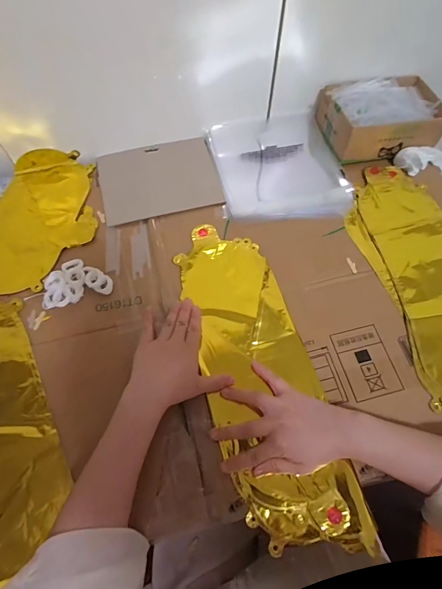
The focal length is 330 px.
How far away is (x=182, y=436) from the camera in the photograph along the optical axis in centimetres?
40.2

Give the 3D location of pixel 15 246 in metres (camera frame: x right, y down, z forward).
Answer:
(-0.318, -0.075, 0.513)

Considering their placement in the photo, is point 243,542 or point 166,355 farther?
point 243,542

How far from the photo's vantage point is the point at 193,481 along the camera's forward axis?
0.383 m

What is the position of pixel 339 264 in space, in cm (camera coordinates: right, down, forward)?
(18.0, -4.5, 50.6)

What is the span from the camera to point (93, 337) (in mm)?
450

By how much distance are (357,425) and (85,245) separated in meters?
0.448

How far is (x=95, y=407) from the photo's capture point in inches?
16.30

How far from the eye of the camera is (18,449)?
389mm

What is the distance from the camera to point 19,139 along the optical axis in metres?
0.540

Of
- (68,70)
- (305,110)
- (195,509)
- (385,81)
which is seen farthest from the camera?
(305,110)

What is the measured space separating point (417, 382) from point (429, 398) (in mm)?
22

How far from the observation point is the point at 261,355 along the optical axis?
43.9 centimetres

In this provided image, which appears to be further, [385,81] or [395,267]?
[385,81]

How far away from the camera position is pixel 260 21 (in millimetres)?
496

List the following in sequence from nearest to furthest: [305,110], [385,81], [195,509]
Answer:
[195,509] → [385,81] → [305,110]

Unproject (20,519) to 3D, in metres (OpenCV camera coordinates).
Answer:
(-0.216, 0.242, 0.358)

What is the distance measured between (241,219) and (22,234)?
0.346 meters

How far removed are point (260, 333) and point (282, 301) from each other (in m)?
0.058

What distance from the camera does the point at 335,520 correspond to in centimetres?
36.0

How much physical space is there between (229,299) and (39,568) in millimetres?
340

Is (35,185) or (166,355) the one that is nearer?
(166,355)

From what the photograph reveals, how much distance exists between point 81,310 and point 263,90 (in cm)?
48.1
